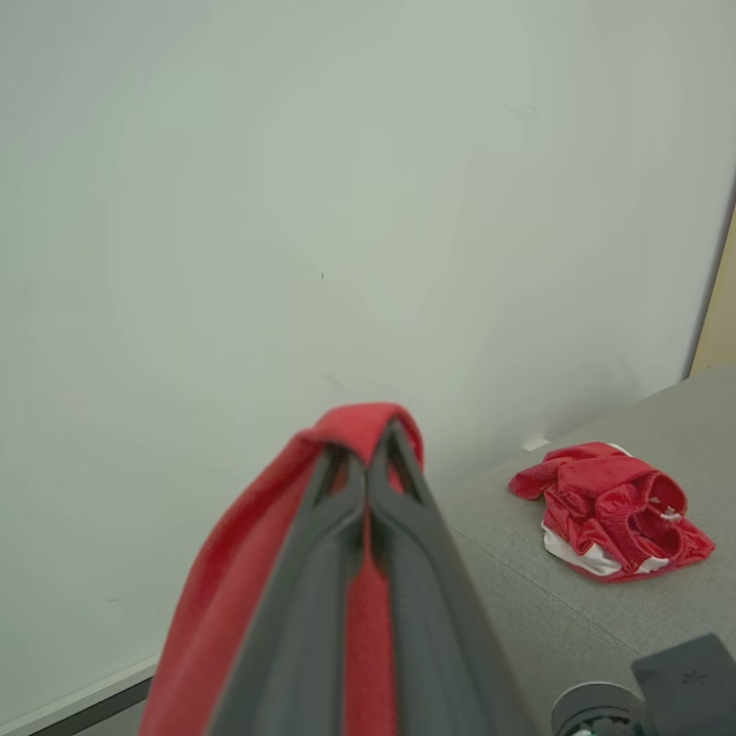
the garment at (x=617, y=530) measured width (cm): 15.3
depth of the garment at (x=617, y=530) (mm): 511
